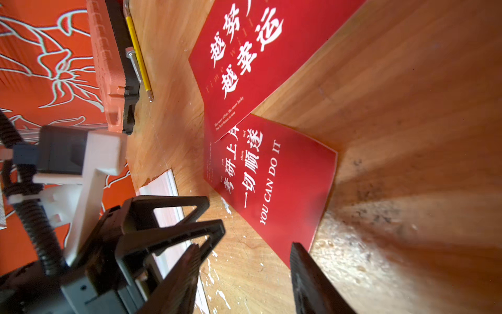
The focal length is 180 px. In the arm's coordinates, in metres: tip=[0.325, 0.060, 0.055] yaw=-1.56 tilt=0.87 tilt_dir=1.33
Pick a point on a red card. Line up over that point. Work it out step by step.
Red card: at (269, 168)
Where the gripper would land: (292, 220)
Error right in the picture: about -0.023 m
Error up in the picture: about 0.030 m
Picture right, in the arm's axes = (cos(yaw), sin(yaw)) = (cos(-1.56), sin(-1.56)) = (0.011, -1.000)
Picture up, in the arm's axes = (-sin(yaw), cos(yaw)) = (1.000, 0.011)
Move = error right * picture right + error up * picture up = -0.023 * (0.011, -1.000) + 0.030 * (1.000, 0.011) = (0.030, 0.023) m
Target = tip + move = (0.325, 0.060) + (0.030, 0.023) = (0.355, 0.083) m
Distance to move = sqrt(0.030^2 + 0.023^2) = 0.038 m
Lined up to begin with (within 0.02 m)? 0.038 >= 0.02, so no
